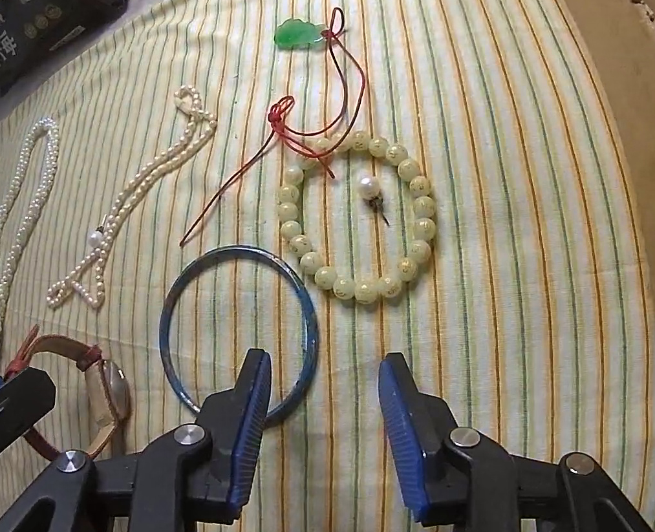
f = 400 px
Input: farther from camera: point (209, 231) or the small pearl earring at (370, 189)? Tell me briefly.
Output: point (209, 231)
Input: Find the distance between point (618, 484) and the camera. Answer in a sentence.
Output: The depth is 92 millimetres.
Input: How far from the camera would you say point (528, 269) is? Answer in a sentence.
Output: I'd estimate 118 millimetres.
